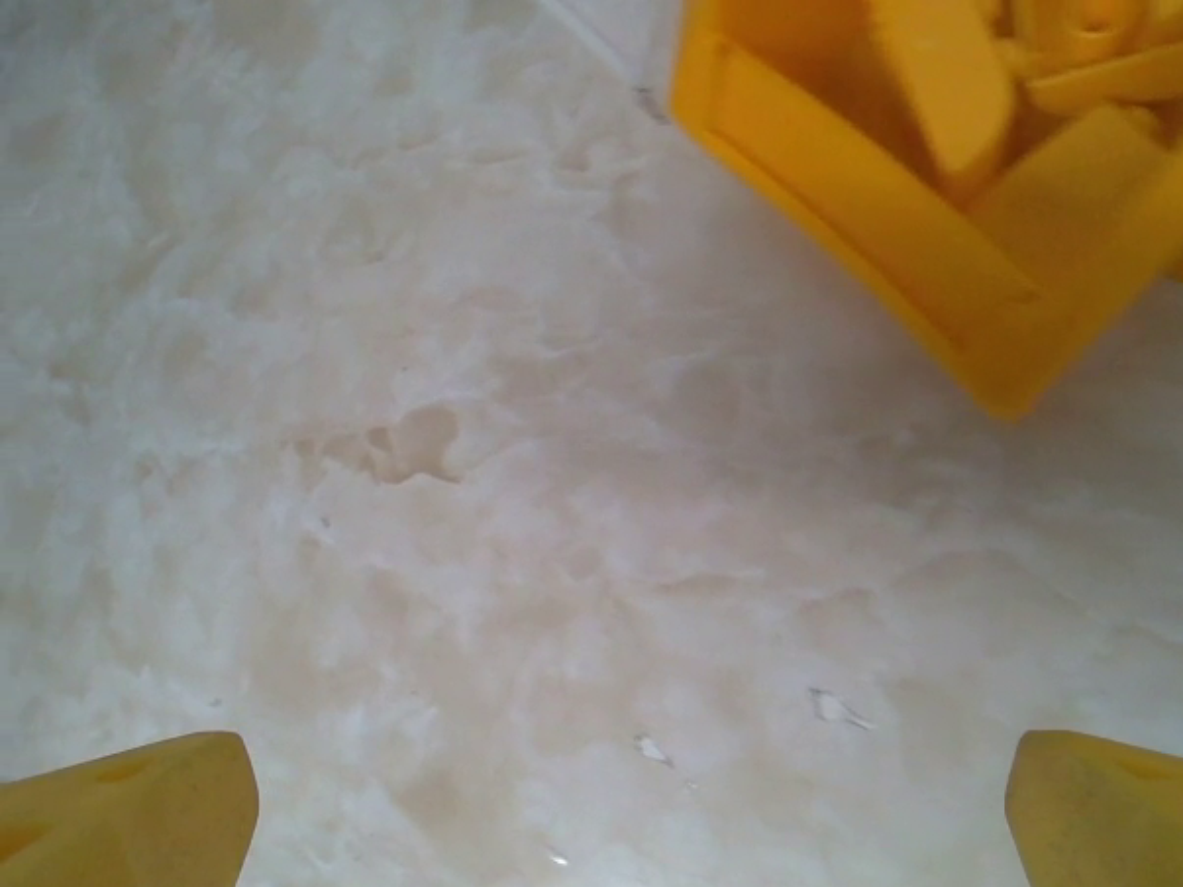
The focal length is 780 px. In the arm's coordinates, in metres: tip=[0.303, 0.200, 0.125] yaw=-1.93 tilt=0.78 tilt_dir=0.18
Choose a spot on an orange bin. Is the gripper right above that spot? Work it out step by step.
Orange bin: pixel (864, 216)
Going straight down, the gripper lands at: (836, 698)
Error right in the image ~ 0.022 m
Error up in the image ~ 0.107 m
Image right, in the arm's axes = (cos(yaw), sin(yaw)) = (cos(-1.93), sin(-1.93)) = (-0.352, -0.936)
Image up, in the arm's axes = (-sin(yaw), cos(yaw)) = (0.936, -0.352)
Move = error right * image right + error up * image up = 0.022 * (-0.352, -0.936) + 0.107 * (0.936, -0.352) = (0.092, -0.058) m
New position = tip + move = (0.303, 0.200) + (0.092, -0.058) = (0.395, 0.142) m
Length of the move = sqrt(0.092**2 + (-0.058)**2) = 0.109 m
Lined up (within 0.02 m)? 0.109 >= 0.02, so no
